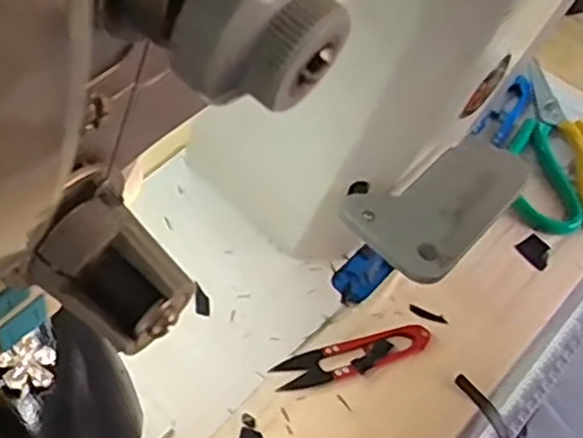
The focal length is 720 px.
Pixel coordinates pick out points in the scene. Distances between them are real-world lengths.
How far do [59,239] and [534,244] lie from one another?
466 millimetres

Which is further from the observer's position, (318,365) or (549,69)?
(549,69)

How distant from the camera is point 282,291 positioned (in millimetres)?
482

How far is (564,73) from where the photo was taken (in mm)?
646

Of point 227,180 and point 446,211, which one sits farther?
point 227,180

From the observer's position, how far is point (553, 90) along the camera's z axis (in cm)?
63.5

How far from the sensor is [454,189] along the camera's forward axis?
17.31 inches

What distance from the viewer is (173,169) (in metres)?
0.506

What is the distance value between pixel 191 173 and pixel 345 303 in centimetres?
14.0

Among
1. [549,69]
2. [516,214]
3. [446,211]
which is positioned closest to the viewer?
[446,211]

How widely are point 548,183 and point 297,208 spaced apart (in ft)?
0.723

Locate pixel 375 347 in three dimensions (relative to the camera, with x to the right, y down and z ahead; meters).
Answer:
(0.053, 0.083, 0.470)

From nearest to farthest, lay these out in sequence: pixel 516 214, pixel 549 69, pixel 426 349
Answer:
pixel 426 349
pixel 516 214
pixel 549 69

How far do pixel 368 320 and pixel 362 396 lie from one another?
54 mm

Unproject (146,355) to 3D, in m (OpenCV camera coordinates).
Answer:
(-0.088, 0.083, 0.431)

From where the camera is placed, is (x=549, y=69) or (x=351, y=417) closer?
(x=351, y=417)

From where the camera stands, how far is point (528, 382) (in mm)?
488

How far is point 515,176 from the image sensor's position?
446 mm

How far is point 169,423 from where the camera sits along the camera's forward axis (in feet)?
1.375

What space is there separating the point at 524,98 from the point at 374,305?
24.0 cm

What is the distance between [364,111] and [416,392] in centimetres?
18.2

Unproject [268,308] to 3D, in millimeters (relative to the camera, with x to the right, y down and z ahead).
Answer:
(-15, 59, 475)

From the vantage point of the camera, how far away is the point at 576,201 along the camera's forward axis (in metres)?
0.553
